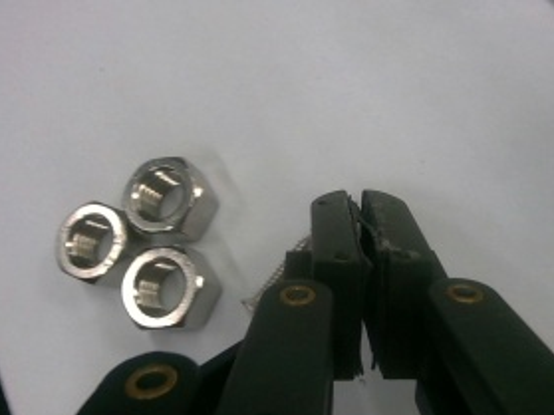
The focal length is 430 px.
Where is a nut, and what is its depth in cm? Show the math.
Location: (163, 265)
Endpoints: (122, 288), (219, 288)
Apparent span = 219 - 122 = 97 px
Physical span ~ 2.3 cm
Depth = focal length * physical span / apparent span = 430 * 2.3 / 97 = 10.2 cm
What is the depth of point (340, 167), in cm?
11.5
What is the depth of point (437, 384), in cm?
7.1
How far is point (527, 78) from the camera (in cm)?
11.1
